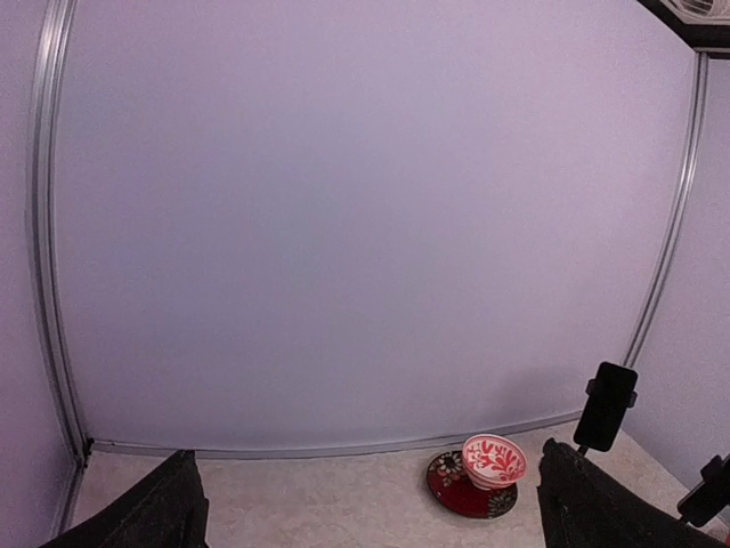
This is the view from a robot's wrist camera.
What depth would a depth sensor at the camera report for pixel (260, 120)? About 46.2 cm
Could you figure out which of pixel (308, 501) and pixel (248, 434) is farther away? Pixel (248, 434)
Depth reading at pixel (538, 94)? About 55.8 cm
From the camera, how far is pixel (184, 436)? About 58.1 cm
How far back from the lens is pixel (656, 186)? About 71.3 cm
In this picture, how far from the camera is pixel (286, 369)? About 59.2 cm
